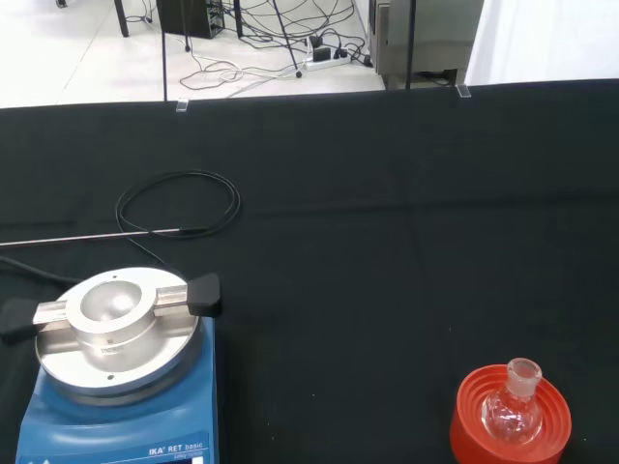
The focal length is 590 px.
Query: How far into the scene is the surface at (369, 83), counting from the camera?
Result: 2550 mm
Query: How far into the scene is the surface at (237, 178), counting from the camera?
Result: 867 mm
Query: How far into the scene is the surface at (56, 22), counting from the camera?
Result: 3135 mm
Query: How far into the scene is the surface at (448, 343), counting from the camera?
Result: 626 mm
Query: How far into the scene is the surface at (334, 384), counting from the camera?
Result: 591 mm
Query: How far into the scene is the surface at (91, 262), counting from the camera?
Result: 736 mm
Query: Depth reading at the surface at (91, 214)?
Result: 809 mm
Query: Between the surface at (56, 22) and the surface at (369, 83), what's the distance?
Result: 1757 mm
